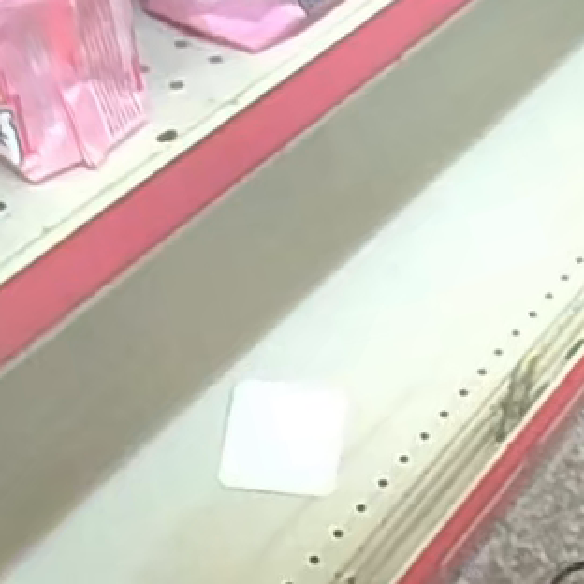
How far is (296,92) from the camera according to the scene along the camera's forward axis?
48.7cm

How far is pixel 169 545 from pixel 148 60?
1.058 ft

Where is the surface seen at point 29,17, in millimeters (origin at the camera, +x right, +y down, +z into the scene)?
(-88, -92, 376)

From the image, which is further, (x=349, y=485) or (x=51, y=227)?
(x=349, y=485)

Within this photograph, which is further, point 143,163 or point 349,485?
point 349,485

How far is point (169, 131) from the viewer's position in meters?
0.439

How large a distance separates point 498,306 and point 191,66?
413 millimetres

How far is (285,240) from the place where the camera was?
854mm

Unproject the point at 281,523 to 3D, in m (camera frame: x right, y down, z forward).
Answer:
(-0.007, 0.147, 0.698)

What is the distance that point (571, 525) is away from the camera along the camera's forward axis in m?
0.907

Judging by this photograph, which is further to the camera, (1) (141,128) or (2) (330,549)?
(2) (330,549)

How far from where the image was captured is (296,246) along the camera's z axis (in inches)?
33.75

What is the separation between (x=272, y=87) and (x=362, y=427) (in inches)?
13.43

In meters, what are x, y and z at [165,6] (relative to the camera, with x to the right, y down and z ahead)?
(-0.055, -0.123, 0.486)

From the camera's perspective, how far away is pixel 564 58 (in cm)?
105.5

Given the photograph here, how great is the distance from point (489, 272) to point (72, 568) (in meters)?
0.380

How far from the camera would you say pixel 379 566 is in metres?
0.672

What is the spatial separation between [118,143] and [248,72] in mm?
68

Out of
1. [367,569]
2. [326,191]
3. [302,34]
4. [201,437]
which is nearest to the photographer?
[302,34]

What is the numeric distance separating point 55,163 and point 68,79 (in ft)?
0.107

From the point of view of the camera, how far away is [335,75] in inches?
19.76

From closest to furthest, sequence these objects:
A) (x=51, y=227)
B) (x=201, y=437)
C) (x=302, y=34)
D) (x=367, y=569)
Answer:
(x=51, y=227)
(x=302, y=34)
(x=367, y=569)
(x=201, y=437)

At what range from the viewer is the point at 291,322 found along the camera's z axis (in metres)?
0.802
